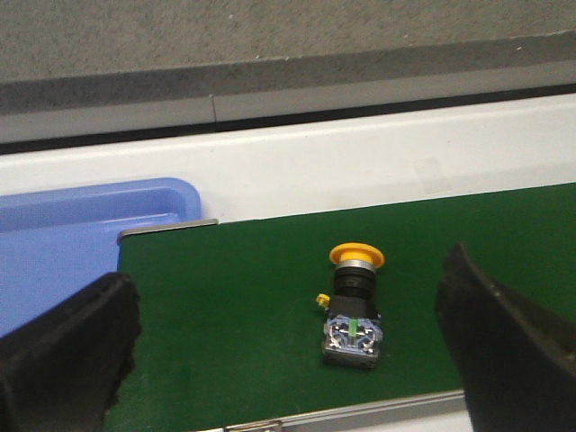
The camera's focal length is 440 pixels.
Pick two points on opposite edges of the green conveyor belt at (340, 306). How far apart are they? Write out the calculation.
Real span ≈ 14.3 cm
Opposite edges: (330, 212), (352, 403)
Apparent span = √((352 - 330)² + (403 - 212)²) = 192 px
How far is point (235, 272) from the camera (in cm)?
32.6
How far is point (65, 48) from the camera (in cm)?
45.7
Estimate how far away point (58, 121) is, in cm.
47.5
